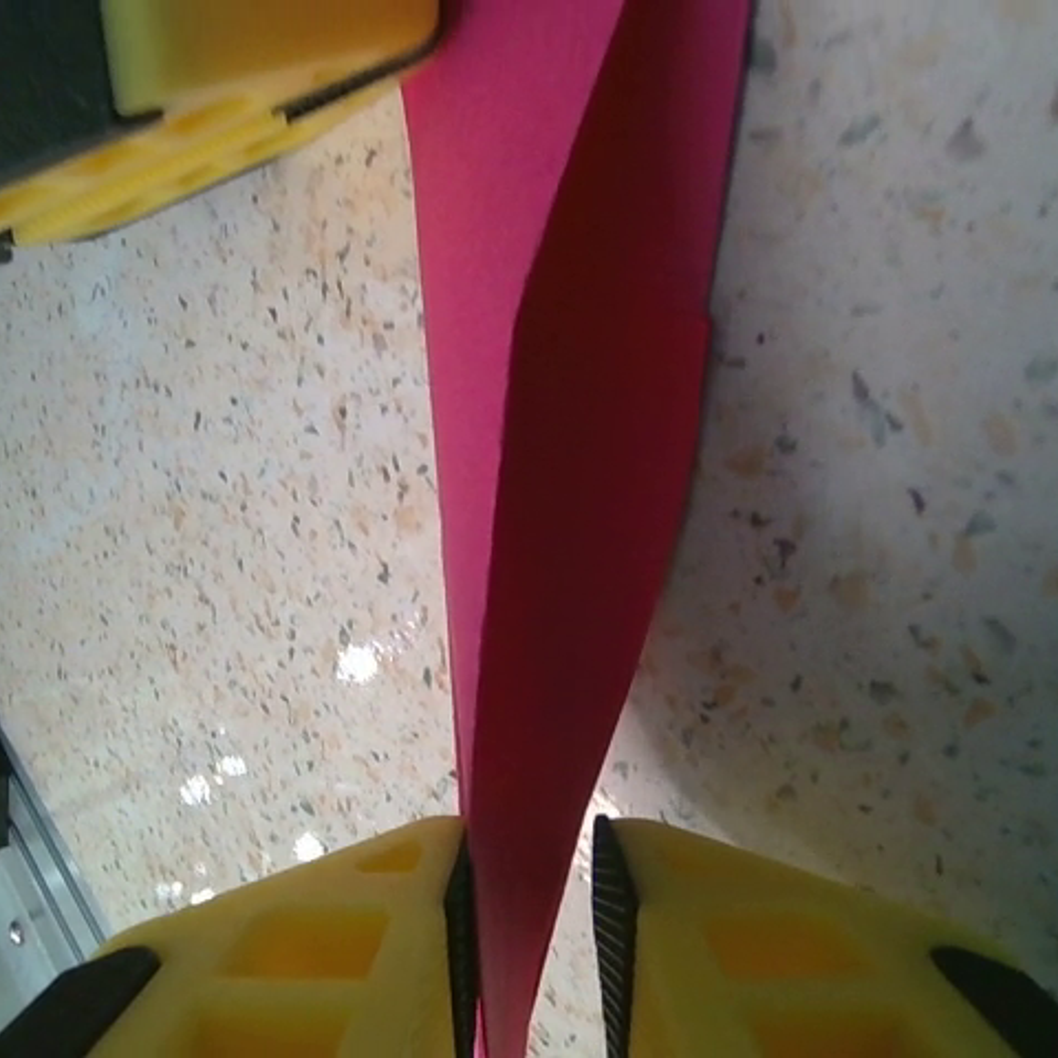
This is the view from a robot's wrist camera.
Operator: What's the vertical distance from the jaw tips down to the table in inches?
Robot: 0.7 inches.
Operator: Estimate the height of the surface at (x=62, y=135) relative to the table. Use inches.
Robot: 1.8 inches.
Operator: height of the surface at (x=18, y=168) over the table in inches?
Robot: 2.0 inches.
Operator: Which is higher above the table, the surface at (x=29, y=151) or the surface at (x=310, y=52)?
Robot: The surface at (x=29, y=151).
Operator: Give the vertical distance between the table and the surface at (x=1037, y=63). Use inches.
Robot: 0.0 inches.
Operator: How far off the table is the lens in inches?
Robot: 3.1 inches.
